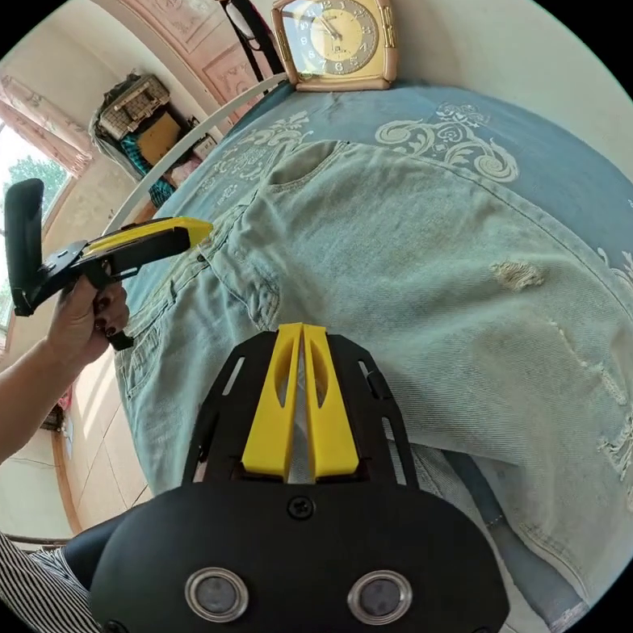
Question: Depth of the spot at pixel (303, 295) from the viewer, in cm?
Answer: 21.8 cm

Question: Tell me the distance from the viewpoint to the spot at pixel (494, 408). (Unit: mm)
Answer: 105 mm

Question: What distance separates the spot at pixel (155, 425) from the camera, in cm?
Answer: 20.8 cm

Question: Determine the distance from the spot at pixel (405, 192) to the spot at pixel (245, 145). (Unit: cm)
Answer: 43.9 cm

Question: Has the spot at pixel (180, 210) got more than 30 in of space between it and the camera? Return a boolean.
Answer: false

